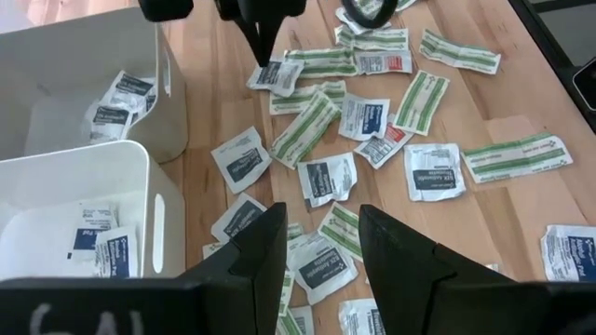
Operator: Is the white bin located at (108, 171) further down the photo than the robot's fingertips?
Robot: no
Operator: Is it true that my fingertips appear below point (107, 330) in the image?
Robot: no
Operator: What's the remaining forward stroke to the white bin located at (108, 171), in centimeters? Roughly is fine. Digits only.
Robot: 14
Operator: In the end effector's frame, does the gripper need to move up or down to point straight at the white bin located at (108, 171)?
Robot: down
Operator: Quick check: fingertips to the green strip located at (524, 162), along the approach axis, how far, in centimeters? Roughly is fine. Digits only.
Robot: 17
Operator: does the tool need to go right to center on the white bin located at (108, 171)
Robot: no
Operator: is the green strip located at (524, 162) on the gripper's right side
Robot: yes
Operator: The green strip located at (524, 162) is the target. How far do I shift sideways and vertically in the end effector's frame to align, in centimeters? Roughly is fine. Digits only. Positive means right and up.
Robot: [20, -3]
